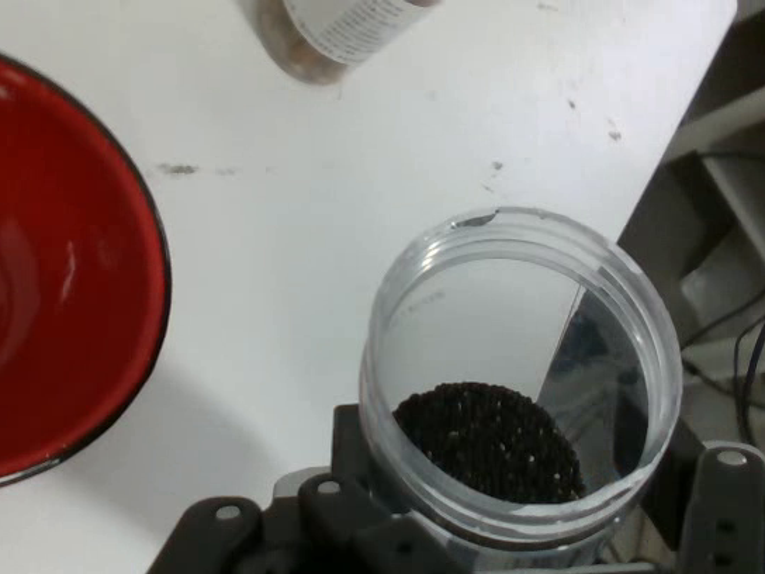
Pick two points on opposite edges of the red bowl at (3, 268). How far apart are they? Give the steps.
Physical size ~ 13.9 cm
Edges: (38, 75), (38, 472)
Apparent size = 472 - 75 = 397 px
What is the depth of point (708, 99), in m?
1.37
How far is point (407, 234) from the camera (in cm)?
47.5
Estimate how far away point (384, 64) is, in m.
0.49
